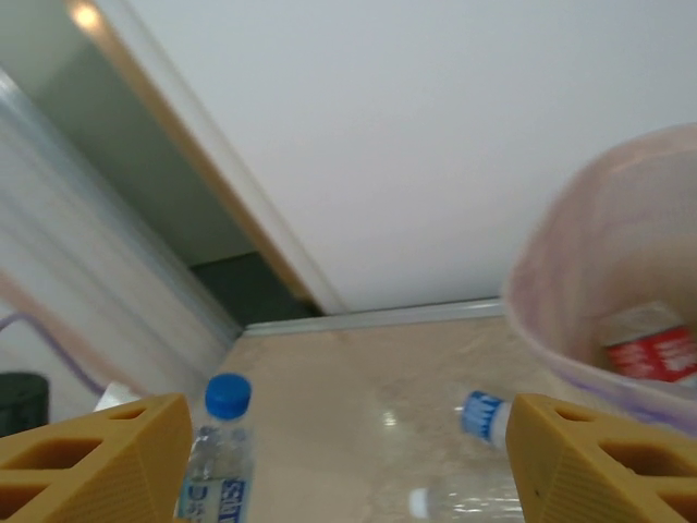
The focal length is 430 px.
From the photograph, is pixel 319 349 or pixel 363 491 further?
pixel 319 349

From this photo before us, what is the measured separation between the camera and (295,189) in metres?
0.799

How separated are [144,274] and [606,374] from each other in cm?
92.0

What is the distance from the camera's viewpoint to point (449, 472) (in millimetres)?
536

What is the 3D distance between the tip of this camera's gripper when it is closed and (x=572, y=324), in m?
0.339

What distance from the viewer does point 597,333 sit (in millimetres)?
397

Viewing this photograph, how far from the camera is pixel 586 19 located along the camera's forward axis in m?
0.468

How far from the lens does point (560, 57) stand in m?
0.502

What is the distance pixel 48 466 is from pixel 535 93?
1.972 feet

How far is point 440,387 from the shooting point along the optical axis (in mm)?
640

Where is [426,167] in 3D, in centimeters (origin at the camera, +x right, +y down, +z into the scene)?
(12.5, -14.3, 66.8)

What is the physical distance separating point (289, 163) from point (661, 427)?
65.7cm

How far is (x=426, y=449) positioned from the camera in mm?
574

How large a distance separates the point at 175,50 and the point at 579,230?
0.653 meters

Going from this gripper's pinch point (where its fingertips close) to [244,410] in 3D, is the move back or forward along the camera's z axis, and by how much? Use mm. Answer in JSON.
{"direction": "forward", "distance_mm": 216}

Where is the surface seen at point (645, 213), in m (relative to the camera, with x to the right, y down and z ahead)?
(0.268, -0.041, 0.381)

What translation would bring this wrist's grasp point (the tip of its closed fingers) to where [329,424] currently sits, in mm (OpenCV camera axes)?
(-27, 234, 600)

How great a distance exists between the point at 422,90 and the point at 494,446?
1.537ft

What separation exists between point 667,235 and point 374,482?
453mm

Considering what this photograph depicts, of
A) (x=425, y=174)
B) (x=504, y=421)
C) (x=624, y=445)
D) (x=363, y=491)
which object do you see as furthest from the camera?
(x=425, y=174)

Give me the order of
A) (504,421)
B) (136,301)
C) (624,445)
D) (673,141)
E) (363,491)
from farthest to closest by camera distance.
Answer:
(136,301) → (363,491) → (504,421) → (673,141) → (624,445)

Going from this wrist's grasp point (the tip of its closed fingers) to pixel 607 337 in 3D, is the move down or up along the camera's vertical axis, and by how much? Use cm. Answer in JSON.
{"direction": "down", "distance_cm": 3.5}

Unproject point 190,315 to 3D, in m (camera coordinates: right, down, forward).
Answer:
(-0.370, 0.134, 1.015)

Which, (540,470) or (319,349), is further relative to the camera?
(319,349)

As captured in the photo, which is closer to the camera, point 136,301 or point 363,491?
point 363,491

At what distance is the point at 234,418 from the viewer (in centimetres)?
31.3

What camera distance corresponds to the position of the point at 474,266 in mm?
771
